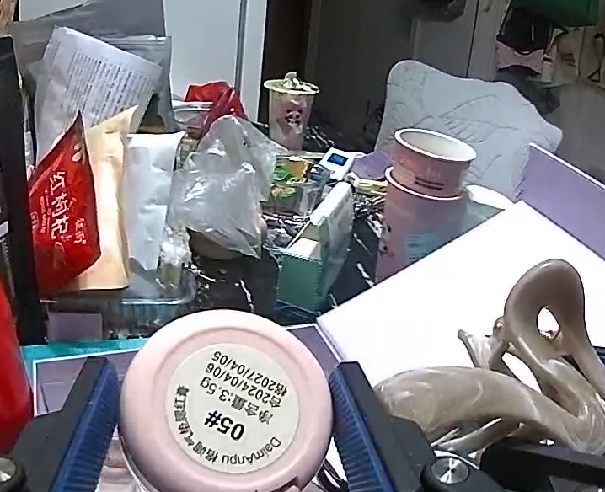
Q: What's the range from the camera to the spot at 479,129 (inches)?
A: 32.1 in
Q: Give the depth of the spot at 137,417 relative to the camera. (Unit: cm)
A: 9.9 cm
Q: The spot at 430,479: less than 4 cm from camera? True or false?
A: false
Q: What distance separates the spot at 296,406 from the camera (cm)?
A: 11.1 cm
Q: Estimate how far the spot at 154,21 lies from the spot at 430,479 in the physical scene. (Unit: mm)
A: 593 mm
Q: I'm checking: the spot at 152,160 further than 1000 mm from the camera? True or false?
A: false
